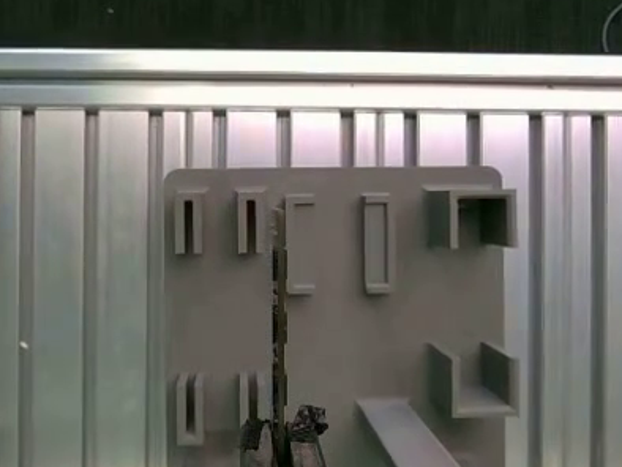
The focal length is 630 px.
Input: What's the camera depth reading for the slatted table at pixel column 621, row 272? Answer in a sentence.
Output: The range from the camera to the slatted table at pixel column 621, row 272 is 41.5 centimetres.
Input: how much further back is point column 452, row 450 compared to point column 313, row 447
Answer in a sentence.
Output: Point column 452, row 450 is farther from the camera than point column 313, row 447 by 25.4 centimetres.
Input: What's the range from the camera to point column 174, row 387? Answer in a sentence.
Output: Looking through the camera, point column 174, row 387 is about 37.7 centimetres away.
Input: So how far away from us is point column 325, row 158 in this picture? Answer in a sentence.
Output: From the viewpoint of this photo, point column 325, row 158 is 38.6 centimetres away.
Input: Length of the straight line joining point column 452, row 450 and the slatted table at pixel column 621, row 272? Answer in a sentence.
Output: From point column 452, row 450 to the slatted table at pixel column 621, row 272 it is 15.3 centimetres.
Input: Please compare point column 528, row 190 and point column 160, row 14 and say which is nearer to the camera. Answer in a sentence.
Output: Between point column 528, row 190 and point column 160, row 14, the lens is nearest to point column 528, row 190.
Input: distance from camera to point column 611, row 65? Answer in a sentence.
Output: The photo places point column 611, row 65 at a depth of 40.6 centimetres.
